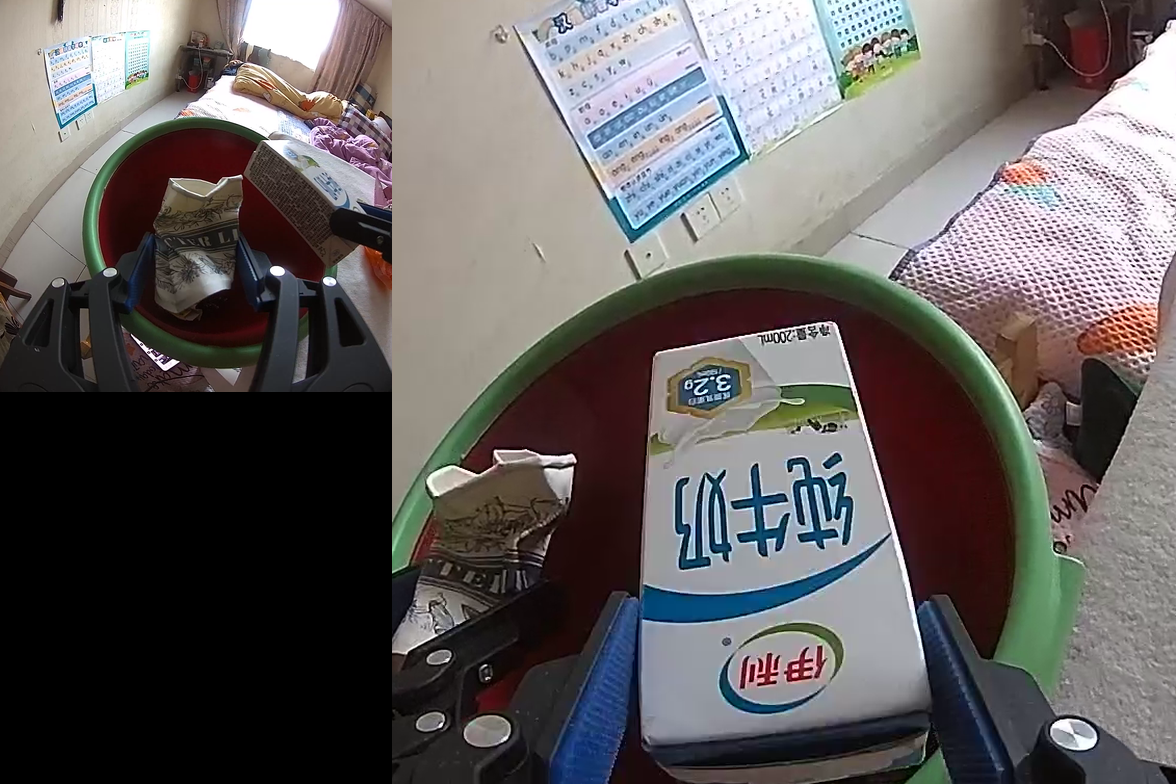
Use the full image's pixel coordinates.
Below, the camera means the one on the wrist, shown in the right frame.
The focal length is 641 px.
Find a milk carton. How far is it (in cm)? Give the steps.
Location: (776, 554)
Edge pixels: (639, 567), (900, 547)
Size in pixels = sqrt((900 - 639)**2 + (567 - 547)**2) = 262 px
Actual size ~ 4.9 cm
Depth = focal length * actual size / size in pixels = 641 * 4.9 / 262 = 12.0 cm
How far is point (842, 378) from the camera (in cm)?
14.5
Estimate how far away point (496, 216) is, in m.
1.13
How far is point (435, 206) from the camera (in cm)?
103.2
